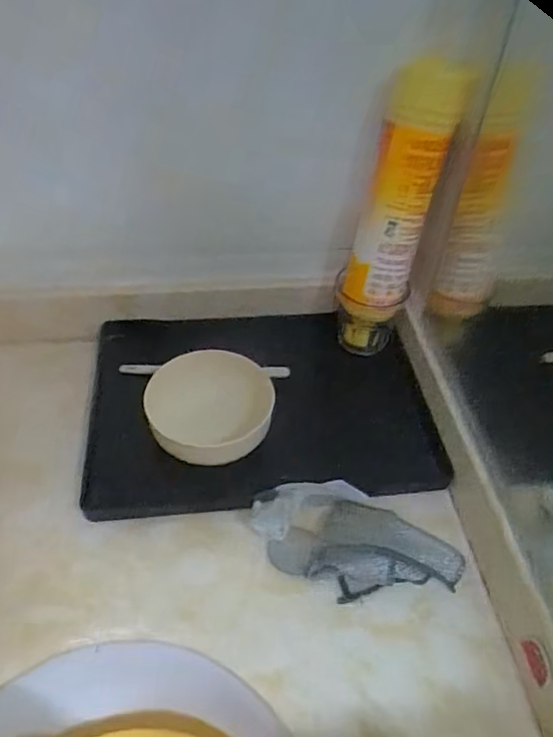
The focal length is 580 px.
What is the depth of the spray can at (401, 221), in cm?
50.9
